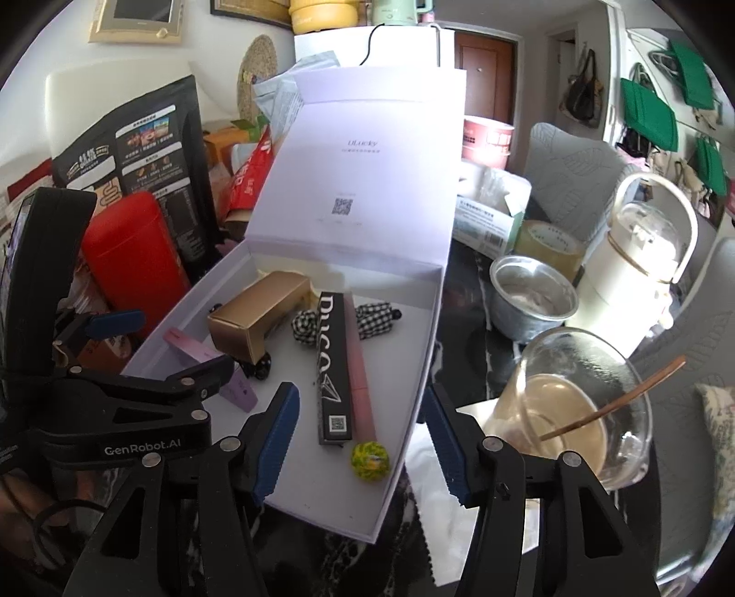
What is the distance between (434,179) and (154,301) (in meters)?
0.315

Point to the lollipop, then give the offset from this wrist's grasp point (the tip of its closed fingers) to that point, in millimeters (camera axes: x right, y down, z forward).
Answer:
(370, 460), offset (5, 54, 29)

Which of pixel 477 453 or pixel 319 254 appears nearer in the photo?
pixel 477 453

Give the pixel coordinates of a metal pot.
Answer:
(533,294)

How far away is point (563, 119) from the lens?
152.1 cm

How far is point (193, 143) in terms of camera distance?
0.250 meters

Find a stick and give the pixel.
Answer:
[613,405]

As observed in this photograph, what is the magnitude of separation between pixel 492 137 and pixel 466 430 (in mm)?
387

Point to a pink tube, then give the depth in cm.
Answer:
[361, 381], 20.3 cm

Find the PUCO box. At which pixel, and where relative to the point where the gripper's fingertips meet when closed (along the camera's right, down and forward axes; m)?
(333, 363), offset (-0.020, -0.002, 0.065)

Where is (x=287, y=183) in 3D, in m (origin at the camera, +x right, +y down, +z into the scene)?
(-0.084, -0.149, 0.293)

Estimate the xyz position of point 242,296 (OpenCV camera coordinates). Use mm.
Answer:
(-103, -14, 230)

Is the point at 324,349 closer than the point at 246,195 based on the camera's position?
Yes

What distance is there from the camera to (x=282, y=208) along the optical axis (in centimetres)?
28.9

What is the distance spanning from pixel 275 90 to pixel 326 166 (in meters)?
0.312

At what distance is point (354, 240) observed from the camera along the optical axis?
0.265 meters

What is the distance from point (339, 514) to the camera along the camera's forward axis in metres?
0.152

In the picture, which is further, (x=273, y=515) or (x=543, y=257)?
(x=543, y=257)

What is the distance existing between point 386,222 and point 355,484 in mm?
226

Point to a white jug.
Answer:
(639, 257)

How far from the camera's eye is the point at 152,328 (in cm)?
24.7

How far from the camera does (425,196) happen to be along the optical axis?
256mm

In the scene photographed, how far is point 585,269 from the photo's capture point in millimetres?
210
